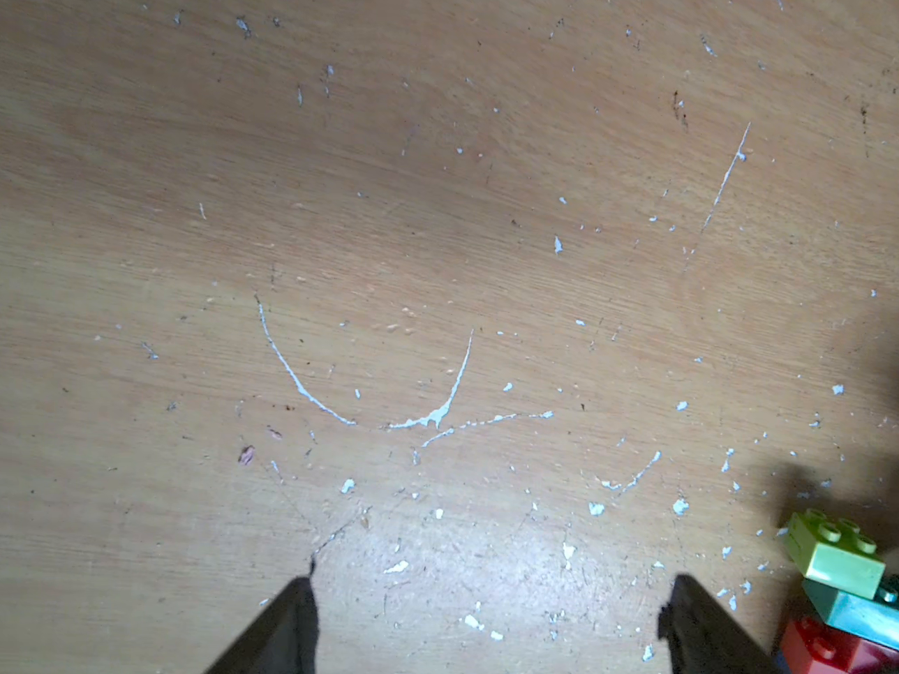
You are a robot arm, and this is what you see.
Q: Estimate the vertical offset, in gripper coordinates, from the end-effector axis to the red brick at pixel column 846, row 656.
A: Down: 0.167 m
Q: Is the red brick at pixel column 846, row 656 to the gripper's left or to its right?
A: Right
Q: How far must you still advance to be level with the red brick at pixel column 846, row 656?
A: Roughly 0.087 m
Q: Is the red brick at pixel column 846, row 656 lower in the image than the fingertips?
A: Yes
